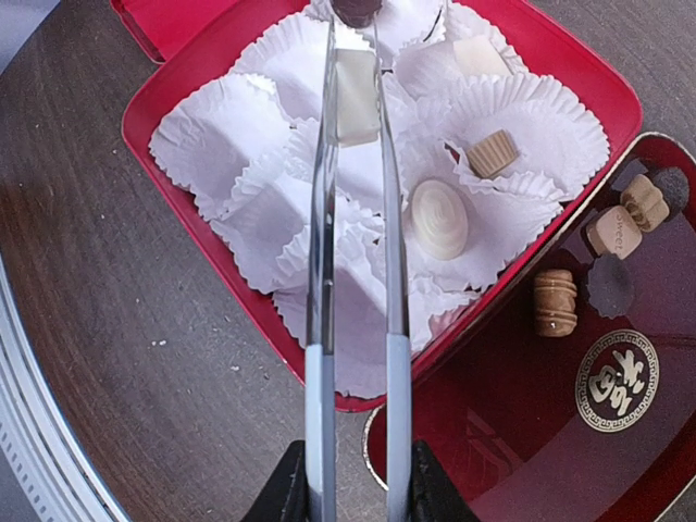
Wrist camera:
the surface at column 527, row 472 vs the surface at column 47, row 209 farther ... surface at column 47, row 209
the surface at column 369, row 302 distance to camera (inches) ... 6.4
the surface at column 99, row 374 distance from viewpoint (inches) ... 7.9
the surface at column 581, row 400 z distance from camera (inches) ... 6.1
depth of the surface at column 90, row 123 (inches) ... 9.1
